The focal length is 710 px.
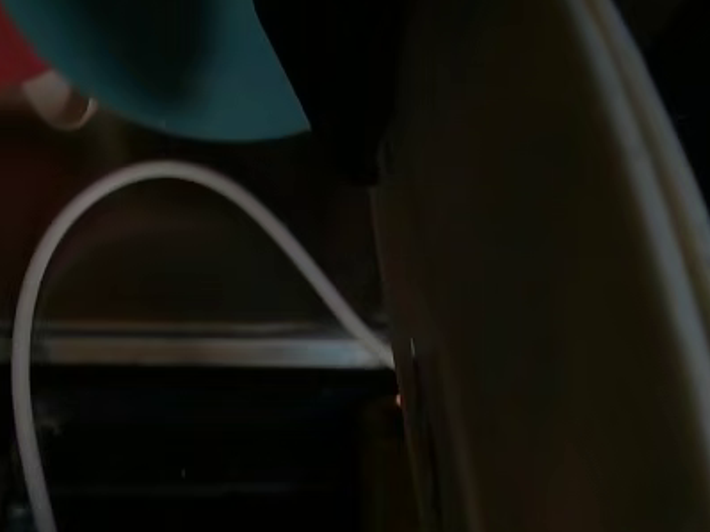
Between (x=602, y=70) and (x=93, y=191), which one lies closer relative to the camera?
(x=602, y=70)

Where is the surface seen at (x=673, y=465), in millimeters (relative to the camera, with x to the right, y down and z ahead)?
(23, 15, 52)

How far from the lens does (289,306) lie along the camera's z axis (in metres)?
0.43

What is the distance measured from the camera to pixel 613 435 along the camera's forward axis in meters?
0.06

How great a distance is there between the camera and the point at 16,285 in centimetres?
40.8

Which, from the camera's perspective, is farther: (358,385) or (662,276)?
(358,385)

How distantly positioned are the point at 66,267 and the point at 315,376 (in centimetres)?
16.8

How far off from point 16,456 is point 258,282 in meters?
0.18

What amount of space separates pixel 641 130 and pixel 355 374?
16.02 inches

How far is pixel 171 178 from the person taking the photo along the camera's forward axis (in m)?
0.45

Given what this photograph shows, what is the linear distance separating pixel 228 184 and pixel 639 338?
15.43 inches

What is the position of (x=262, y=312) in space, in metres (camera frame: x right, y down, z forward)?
(-0.056, 0.028, 0.425)

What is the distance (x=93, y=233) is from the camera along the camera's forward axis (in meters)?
0.43

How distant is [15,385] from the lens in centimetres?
39.5

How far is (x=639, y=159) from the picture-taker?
0.180 ft

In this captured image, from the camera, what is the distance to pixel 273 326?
423 millimetres

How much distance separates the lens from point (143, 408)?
462mm

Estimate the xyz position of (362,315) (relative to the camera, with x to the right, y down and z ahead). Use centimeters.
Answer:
(0.4, 3.0, 42.0)

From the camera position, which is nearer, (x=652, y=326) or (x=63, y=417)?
(x=652, y=326)

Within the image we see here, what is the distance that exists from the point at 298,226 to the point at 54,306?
15.3 cm

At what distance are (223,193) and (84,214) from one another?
8.7cm
